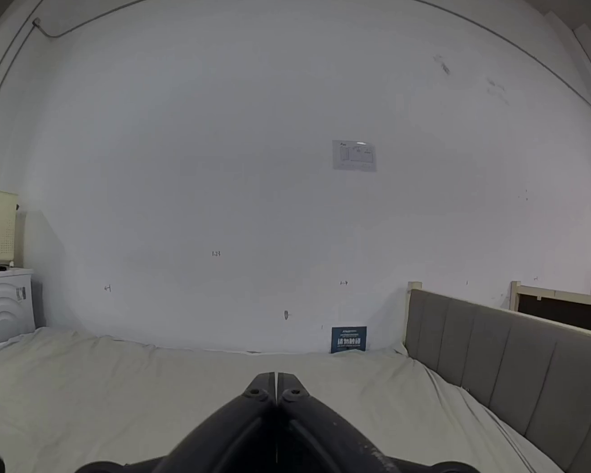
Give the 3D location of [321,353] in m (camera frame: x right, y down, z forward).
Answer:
(0.127, 0.543, 1.103)

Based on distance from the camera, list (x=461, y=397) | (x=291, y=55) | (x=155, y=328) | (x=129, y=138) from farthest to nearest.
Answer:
(x=291, y=55) → (x=129, y=138) → (x=155, y=328) → (x=461, y=397)

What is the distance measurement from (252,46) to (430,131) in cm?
116.9

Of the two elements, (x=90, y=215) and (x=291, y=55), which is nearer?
(x=90, y=215)

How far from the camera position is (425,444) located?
40.5cm

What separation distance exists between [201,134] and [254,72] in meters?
0.484

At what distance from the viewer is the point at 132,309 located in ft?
3.678

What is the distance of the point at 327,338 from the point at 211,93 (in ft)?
4.733

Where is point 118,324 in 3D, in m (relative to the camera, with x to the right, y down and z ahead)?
(-0.964, 0.459, 1.106)

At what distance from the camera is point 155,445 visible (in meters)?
0.380

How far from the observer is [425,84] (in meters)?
1.334

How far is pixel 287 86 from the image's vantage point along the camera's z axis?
127.4 cm

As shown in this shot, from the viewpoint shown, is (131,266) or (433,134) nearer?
(131,266)

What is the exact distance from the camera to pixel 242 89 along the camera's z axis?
1.259 meters

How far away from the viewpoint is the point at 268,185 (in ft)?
3.998

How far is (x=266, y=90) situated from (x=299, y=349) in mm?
1367

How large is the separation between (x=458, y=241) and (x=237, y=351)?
1.314 metres

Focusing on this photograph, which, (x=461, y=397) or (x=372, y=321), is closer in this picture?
(x=461, y=397)

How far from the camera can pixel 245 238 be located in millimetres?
1189

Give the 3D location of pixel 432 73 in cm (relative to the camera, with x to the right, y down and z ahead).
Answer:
(92.2, -111.5, 134.9)

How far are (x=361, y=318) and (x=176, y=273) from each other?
94.2cm

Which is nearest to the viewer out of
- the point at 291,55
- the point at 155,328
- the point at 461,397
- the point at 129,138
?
the point at 461,397

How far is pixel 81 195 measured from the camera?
1.161 m
